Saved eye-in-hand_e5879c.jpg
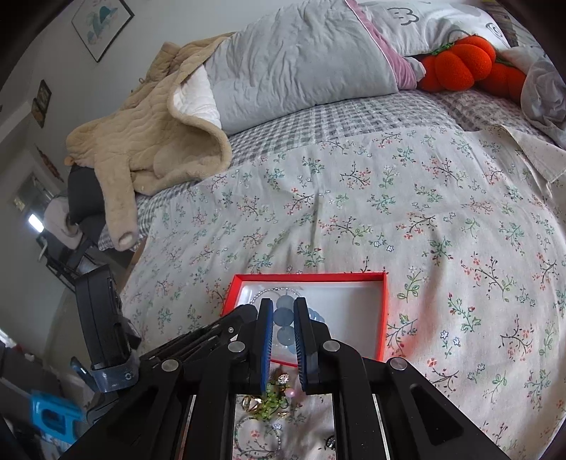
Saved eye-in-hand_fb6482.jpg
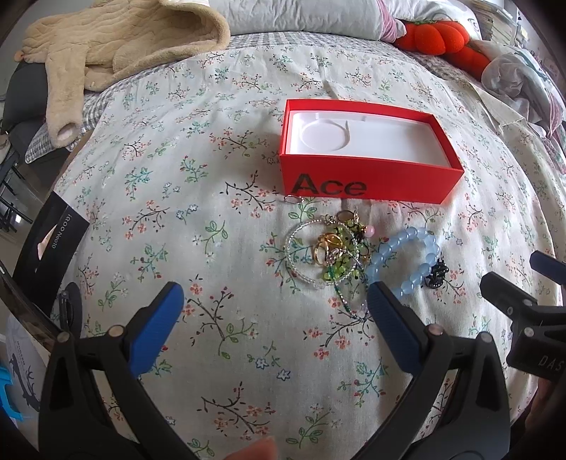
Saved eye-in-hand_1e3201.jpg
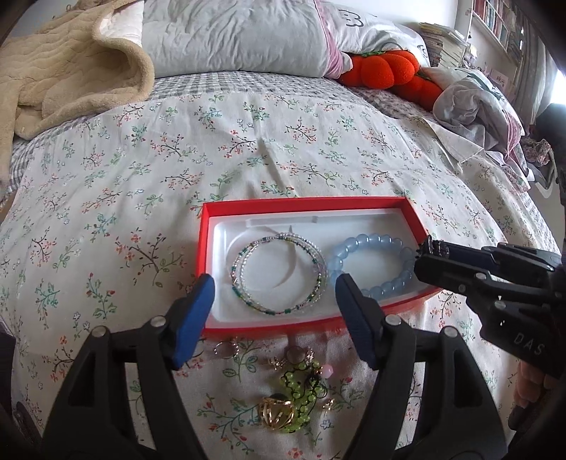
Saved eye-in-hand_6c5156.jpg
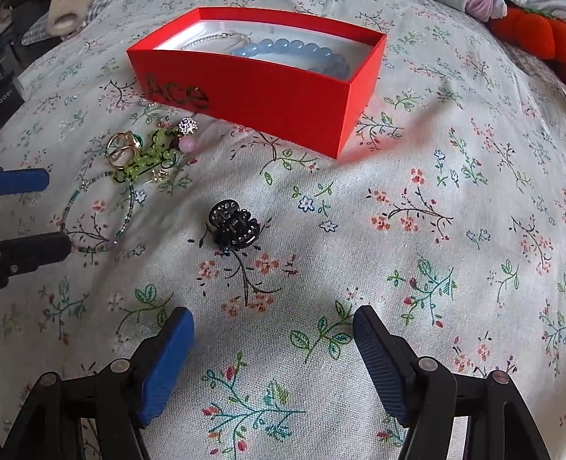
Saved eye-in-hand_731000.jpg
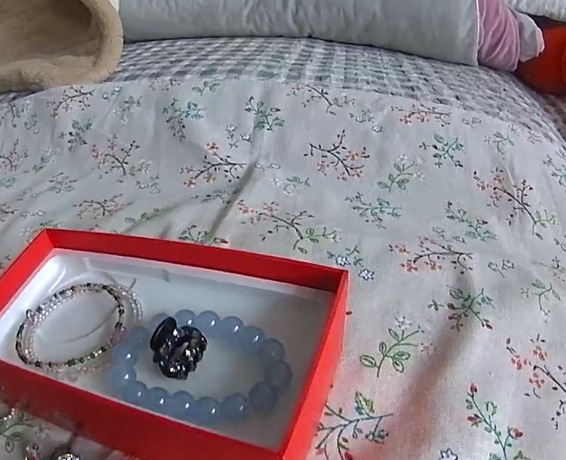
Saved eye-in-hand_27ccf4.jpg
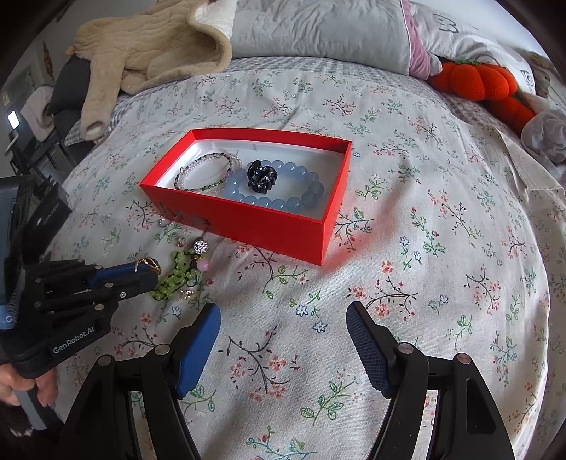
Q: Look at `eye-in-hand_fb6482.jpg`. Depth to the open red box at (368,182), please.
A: 18.1 cm
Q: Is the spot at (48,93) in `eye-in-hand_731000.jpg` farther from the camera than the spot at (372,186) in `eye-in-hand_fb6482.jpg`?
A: yes
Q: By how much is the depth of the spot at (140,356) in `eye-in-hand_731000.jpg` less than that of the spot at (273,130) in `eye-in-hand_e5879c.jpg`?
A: 36.7 cm
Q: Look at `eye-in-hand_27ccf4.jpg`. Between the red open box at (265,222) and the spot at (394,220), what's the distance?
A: 12.1 cm
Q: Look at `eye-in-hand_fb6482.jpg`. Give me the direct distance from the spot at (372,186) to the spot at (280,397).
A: 19.4 cm
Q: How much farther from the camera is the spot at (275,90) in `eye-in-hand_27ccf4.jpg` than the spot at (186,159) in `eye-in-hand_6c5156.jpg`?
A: 16.4 cm
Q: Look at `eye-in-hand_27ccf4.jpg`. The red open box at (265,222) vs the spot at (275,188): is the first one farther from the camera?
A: no
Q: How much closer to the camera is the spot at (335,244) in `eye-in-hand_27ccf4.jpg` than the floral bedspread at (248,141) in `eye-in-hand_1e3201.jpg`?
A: 13.5 cm
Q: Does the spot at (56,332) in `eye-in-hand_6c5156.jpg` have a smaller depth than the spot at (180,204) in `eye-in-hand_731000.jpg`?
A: yes
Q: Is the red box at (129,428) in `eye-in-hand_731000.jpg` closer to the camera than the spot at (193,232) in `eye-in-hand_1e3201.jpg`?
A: yes
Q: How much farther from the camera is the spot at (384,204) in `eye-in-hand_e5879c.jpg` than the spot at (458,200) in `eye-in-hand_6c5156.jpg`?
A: 14.5 cm
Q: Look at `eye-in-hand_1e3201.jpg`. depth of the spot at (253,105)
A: 33.9 cm
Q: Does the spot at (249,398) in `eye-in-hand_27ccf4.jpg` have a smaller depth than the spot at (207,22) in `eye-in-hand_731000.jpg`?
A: yes
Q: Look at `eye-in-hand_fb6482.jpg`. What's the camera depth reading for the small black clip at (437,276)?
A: 14.3 cm
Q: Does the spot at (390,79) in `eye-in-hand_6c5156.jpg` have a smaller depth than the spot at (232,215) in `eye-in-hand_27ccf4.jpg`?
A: no
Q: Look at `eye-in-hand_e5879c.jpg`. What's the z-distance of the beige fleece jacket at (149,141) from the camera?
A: 72.9 cm
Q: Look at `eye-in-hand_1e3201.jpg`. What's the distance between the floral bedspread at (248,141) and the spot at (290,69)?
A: 41.0 cm
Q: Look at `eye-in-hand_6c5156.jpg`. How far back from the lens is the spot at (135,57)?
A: 15.9 cm
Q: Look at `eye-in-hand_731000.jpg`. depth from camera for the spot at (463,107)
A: 45.5 cm
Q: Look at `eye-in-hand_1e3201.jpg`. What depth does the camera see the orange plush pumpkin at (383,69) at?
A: 52.9 cm
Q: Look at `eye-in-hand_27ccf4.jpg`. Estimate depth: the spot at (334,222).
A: 17.6 cm
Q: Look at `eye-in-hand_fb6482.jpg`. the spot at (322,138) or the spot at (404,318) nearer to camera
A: the spot at (404,318)
